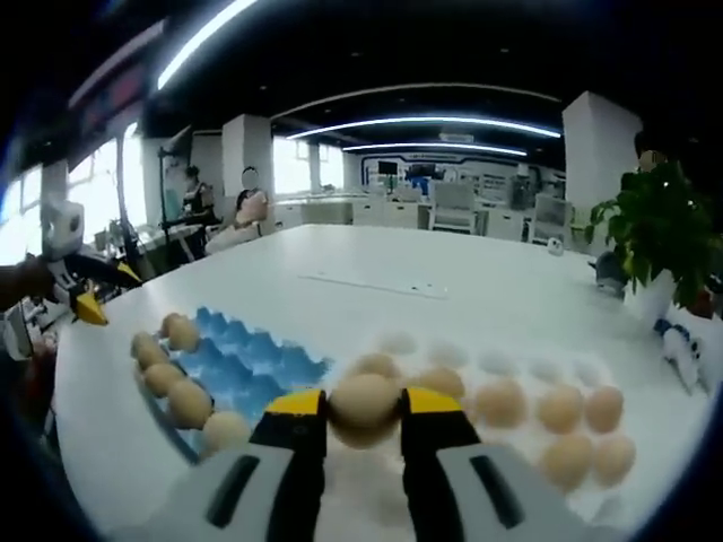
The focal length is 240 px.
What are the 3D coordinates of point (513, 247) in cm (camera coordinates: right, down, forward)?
(51.1, -10.8, 69.8)

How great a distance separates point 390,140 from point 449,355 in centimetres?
661.6

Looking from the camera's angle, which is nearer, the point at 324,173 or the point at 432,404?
the point at 432,404

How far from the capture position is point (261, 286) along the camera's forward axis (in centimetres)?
44.5

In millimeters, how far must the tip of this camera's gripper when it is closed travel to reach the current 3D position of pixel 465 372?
94

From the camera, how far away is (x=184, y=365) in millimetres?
173

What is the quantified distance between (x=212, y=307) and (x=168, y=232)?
6.226 ft

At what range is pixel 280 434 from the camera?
0.066m

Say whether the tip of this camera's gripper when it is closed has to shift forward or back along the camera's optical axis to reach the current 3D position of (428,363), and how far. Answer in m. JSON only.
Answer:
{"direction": "forward", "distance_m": 0.068}

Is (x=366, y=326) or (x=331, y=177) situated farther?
(x=331, y=177)

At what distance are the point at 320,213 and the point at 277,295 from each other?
3039 millimetres

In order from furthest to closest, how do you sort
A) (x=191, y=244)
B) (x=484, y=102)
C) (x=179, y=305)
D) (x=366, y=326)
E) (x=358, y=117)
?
(x=358, y=117)
(x=484, y=102)
(x=191, y=244)
(x=179, y=305)
(x=366, y=326)

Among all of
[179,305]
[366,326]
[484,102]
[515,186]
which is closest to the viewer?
[366,326]

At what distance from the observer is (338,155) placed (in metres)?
6.007

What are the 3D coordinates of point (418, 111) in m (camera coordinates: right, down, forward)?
(1.062, -3.340, 3.757)

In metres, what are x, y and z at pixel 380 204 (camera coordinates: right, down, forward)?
(0.170, -0.837, 2.576)

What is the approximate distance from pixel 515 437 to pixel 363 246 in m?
0.638

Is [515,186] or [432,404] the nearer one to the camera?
[432,404]

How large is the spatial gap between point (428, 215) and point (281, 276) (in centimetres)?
236.0

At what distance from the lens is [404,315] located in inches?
13.22

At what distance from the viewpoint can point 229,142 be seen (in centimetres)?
334.2

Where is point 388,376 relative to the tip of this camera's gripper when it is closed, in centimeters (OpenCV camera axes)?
(0.6, 1.9, 4.2)

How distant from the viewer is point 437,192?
2.230 m

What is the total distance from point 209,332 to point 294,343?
13.8 centimetres

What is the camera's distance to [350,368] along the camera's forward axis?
0.192 meters

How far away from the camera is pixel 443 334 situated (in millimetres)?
286

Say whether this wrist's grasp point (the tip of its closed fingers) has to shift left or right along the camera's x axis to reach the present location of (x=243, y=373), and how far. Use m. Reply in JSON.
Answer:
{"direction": "left", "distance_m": 0.125}
